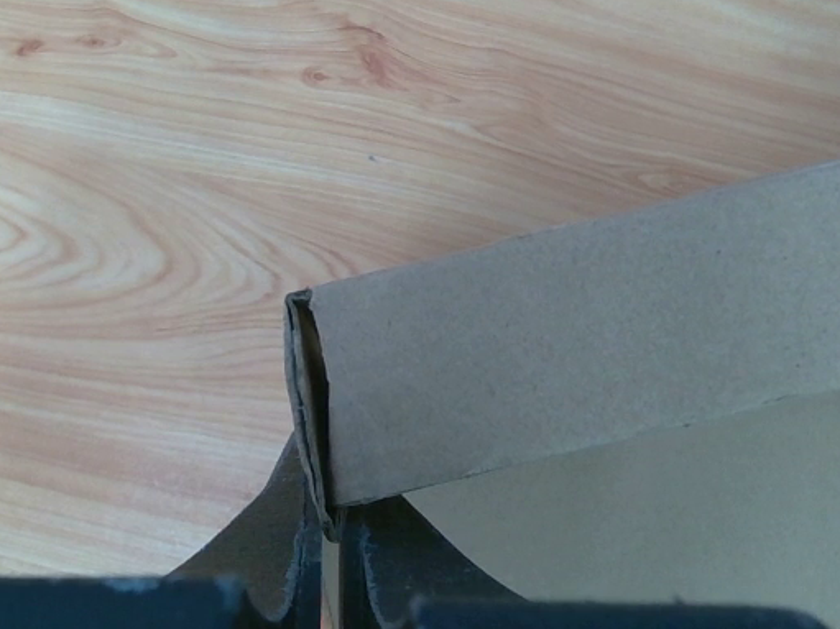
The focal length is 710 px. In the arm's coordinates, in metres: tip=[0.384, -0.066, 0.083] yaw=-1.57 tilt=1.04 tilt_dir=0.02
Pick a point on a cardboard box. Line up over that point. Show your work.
Cardboard box: at (687, 390)
Spot straight below the gripper: (333, 446)
Gap right in the image ≈ 0.049 m
Gap up in the image ≈ 0.006 m
Image right, in the arm's axes = (cos(yaw), sin(yaw)) = (cos(-1.57), sin(-1.57)) = (0.001, -1.000)
Image up, in the arm's axes = (-sin(yaw), cos(yaw)) = (1.000, 0.001)
Move = gap right × image right + gap up × image up = 0.049 × (0.001, -1.000) + 0.006 × (1.000, 0.001) = (0.006, -0.049) m
Target = tip + move = (0.384, -0.066) + (0.006, -0.049) = (0.390, -0.115) m
Distance to move = √(0.006² + (-0.049)²) = 0.049 m
Lined up to begin with (within 0.02 m)? 0.049 ≥ 0.02, so no
